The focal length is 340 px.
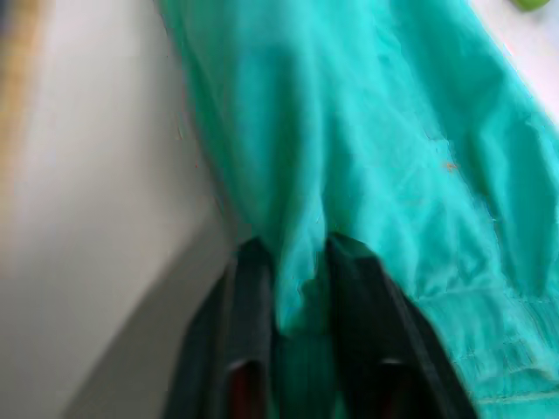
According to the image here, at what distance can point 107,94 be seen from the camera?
0.374 ft

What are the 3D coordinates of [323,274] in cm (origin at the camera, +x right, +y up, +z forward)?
(1.0, -1.6, 8.0)

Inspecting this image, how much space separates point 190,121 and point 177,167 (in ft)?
0.057

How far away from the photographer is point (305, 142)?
88 mm

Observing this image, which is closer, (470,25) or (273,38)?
(273,38)

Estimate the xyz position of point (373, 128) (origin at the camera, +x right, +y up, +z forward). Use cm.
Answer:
(3.2, 2.6, 11.8)

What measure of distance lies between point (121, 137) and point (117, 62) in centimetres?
3.1

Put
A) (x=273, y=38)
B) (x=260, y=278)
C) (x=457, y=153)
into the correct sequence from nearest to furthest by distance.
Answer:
(x=260, y=278)
(x=273, y=38)
(x=457, y=153)

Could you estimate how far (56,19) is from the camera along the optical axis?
0.388 ft

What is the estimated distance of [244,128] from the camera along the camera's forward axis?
0.305ft

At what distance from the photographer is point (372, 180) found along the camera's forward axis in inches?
3.94

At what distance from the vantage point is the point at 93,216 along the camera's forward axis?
0.097 metres

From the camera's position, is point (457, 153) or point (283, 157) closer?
point (283, 157)

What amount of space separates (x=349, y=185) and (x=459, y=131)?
0.319ft

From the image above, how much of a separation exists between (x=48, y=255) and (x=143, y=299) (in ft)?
0.087

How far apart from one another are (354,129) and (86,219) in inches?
3.12

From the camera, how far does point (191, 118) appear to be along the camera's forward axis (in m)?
0.117

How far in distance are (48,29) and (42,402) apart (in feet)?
0.372

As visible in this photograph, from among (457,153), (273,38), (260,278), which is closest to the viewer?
(260,278)

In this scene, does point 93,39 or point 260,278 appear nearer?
point 260,278

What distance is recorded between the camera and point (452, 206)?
0.126 m

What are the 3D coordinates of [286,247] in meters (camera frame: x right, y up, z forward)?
(0.002, -0.010, 0.080)

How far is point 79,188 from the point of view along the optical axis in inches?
3.85
